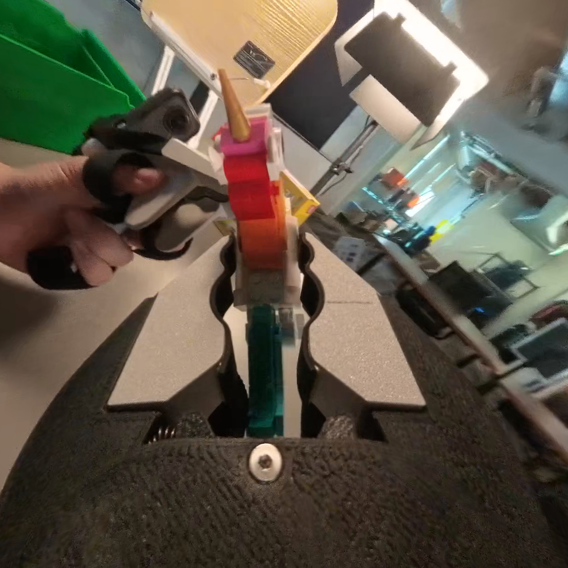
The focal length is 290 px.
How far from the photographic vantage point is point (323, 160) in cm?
477.7

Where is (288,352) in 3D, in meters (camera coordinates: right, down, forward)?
(0.005, 0.086, 0.377)

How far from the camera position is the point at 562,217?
477.1 centimetres

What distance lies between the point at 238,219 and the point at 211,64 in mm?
510

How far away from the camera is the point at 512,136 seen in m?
4.014

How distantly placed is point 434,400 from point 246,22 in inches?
24.09

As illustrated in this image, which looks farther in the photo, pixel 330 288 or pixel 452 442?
pixel 330 288

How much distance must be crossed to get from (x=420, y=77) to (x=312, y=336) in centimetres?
50.1

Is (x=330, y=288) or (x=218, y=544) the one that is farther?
(x=330, y=288)

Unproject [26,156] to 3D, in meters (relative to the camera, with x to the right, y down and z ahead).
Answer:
(-0.279, -0.139, 0.284)

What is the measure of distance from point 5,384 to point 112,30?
9.800 feet

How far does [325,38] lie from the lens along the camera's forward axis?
1.552 m

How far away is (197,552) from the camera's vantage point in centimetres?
4.3

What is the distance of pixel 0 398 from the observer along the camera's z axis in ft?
0.522

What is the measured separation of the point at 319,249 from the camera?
120 millimetres

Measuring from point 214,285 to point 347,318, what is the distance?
4.5 cm

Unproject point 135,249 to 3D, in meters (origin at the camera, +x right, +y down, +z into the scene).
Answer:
(-0.111, -0.026, 0.205)

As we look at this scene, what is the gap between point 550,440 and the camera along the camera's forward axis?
178.2cm

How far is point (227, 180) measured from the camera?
0.096 m

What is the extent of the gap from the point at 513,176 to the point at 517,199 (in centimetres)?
41.5
